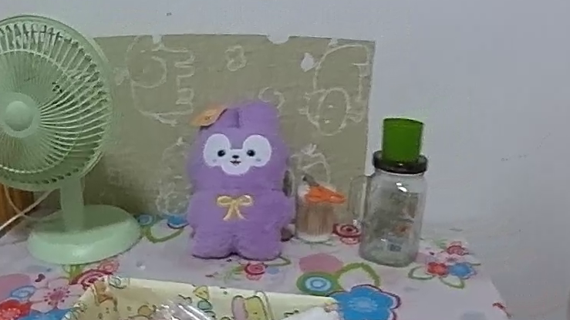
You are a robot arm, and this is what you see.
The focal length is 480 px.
Width-wise, the purple plush toy comes in at 12.0cm.
The range from the camera to the green lid is 56.3cm.
